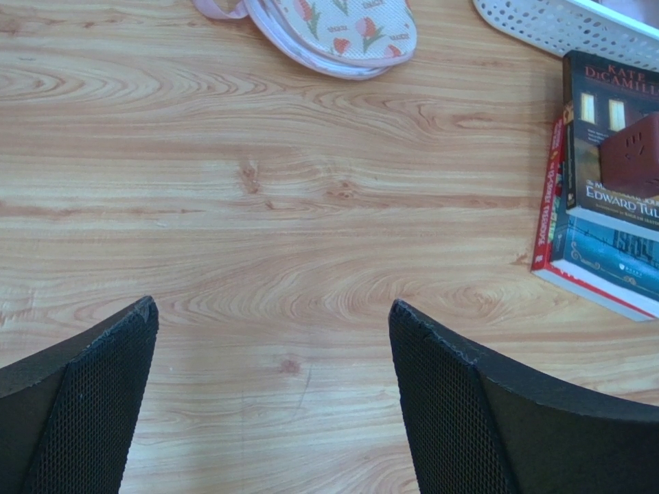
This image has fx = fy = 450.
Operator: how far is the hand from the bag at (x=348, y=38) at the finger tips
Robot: about 38.2 centimetres
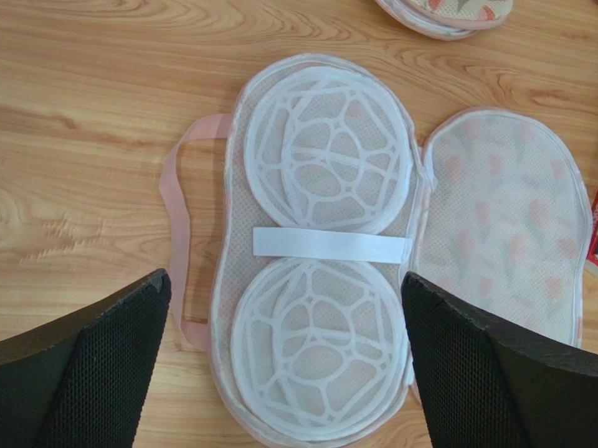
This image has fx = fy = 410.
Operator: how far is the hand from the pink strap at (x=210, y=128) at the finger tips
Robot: about 23.0 centimetres
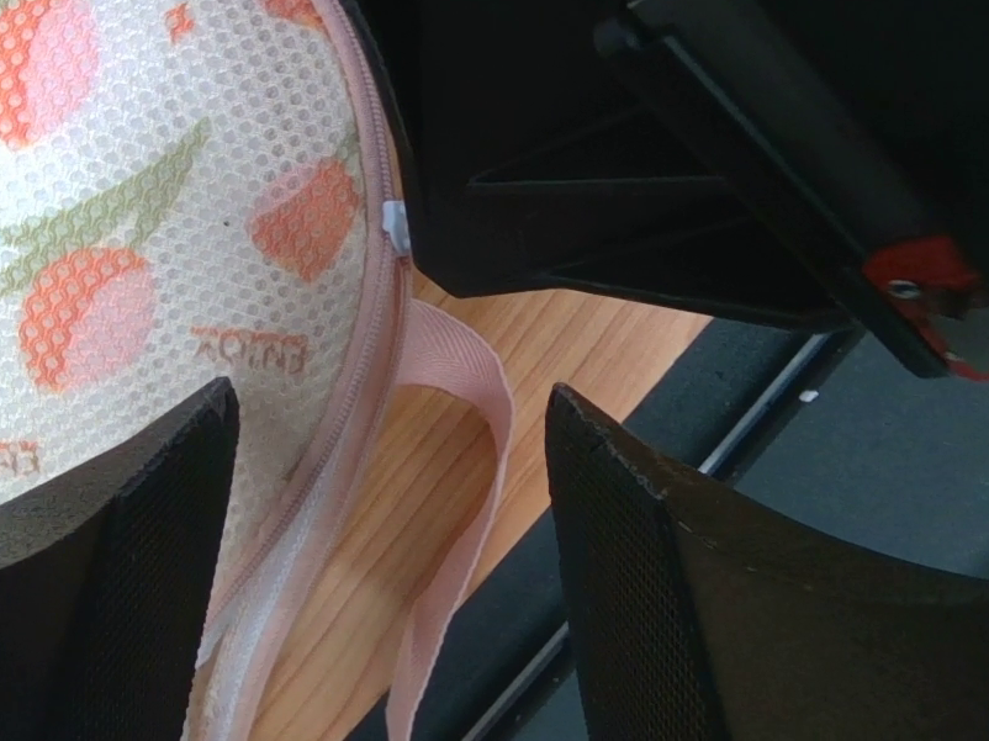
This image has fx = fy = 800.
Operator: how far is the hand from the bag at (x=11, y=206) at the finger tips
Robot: about 7.8 centimetres
